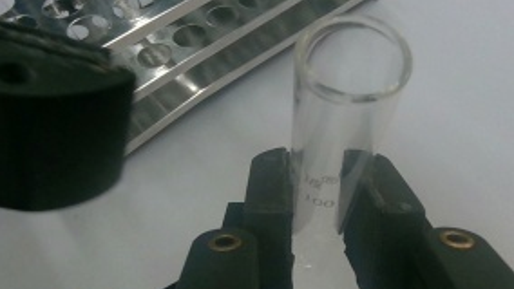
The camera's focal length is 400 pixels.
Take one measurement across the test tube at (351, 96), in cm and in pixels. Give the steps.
True size ≈ 4.2 cm
Edges: (347, 214), (355, 17)
Size in pixels = √((355 − 347)² + (214 − 17)²) = 197 px
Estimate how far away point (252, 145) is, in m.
0.229
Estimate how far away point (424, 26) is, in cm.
27.9
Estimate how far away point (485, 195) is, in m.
0.208
